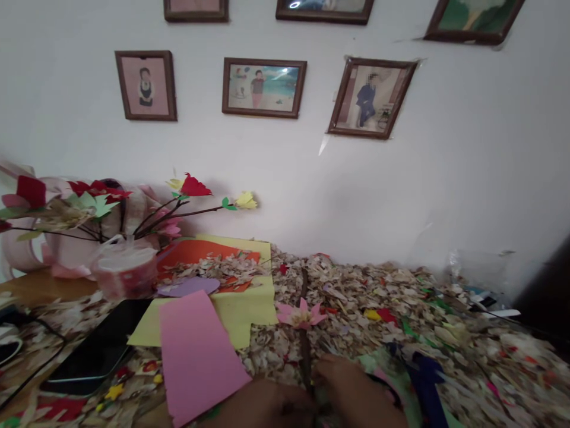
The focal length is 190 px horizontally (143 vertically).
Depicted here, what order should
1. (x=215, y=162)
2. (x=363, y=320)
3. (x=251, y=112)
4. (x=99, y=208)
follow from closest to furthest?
1. (x=99, y=208)
2. (x=363, y=320)
3. (x=251, y=112)
4. (x=215, y=162)

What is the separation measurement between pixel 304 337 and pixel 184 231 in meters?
0.514

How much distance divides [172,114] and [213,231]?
452mm

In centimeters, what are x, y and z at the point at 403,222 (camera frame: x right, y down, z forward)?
(34.8, 3.2, 56.0)

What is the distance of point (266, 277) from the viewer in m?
0.506

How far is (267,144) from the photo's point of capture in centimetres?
52.6

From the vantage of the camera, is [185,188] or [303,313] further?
[185,188]

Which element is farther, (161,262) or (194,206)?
(194,206)

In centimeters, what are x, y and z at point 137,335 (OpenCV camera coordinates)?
(-24.4, 26.5, 30.6)

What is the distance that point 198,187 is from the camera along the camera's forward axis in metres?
0.451

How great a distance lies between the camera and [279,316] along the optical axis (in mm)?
386

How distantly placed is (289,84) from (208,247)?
0.628 metres

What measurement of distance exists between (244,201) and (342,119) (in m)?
0.371

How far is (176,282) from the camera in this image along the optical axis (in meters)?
0.453

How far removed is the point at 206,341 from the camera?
319mm

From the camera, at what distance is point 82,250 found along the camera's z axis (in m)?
0.408

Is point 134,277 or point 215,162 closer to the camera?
point 134,277

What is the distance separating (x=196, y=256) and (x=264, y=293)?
0.877 feet

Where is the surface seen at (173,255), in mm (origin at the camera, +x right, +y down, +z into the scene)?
(-334, 165, 556)

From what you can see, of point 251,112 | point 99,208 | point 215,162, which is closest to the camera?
point 99,208

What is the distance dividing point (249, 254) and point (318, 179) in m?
0.368

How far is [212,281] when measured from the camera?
45.2cm

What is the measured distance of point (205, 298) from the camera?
387mm
